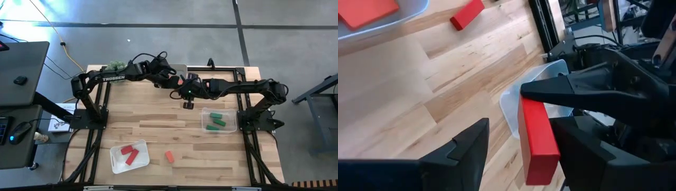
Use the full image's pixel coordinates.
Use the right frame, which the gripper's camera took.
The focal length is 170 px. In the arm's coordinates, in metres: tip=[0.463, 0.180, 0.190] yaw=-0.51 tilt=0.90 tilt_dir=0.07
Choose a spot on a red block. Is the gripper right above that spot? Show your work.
Red block: pixel (536, 134)
Going straight down, the gripper lands at: (523, 127)
Offset right in the image ≈ -0.003 m
Offset up in the image ≈ -0.004 m
Image right, in the arm's axes = (cos(yaw), sin(yaw)) = (cos(-0.51), sin(-0.51)) = (0.873, -0.488)
Image up, in the arm's axes = (-sin(yaw), cos(yaw)) = (0.488, 0.873)
Move = offset right × image right + offset up × image up = -0.003 × (0.873, -0.488) + (-0.004) × (0.488, 0.873) = (-0.005, -0.002) m
Goal = tip + move = (0.463, 0.180) + (-0.005, -0.002) = (0.458, 0.178) m
Length of the move = √((-0.005)² + (-0.002)²) = 0.005 m
Lined up (within 0.02 m)? 0.005 < 0.02, so yes
